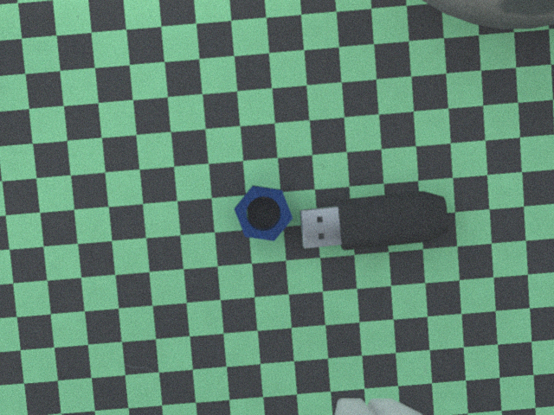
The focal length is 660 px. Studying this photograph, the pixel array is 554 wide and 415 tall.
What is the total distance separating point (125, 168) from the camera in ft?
0.694

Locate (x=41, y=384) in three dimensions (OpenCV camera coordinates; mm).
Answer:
(-78, 58, 215)

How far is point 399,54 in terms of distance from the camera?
0.213 meters

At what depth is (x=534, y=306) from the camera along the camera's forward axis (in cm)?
22.0

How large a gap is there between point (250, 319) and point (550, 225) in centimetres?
10.2

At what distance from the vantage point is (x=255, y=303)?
216 millimetres

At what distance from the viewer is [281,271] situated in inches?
8.49

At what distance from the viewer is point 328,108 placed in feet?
0.698

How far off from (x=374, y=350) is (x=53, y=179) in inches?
4.66

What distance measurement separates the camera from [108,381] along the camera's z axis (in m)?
0.216

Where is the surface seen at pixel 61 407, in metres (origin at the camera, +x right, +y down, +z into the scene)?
(-0.071, 0.066, 0.216)

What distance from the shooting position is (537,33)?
0.702 feet

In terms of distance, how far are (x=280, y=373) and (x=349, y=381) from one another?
0.023 m

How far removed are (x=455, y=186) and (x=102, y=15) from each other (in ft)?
0.412
